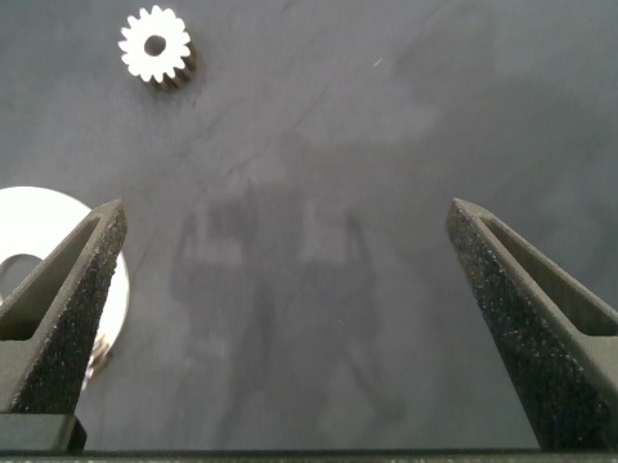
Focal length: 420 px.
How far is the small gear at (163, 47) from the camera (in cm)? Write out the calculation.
Actual size ≈ 4.1 cm
Edge pixels: (124, 60), (189, 39)
Size in pixels = √((189 - 124)² + (60 - 39)²) = 68 px
Distance = focal length × actual size / size in pixels = 420 × 4.1 / 68 = 25.3 cm
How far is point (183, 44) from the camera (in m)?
0.249
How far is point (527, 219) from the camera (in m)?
0.268
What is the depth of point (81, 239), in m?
0.105
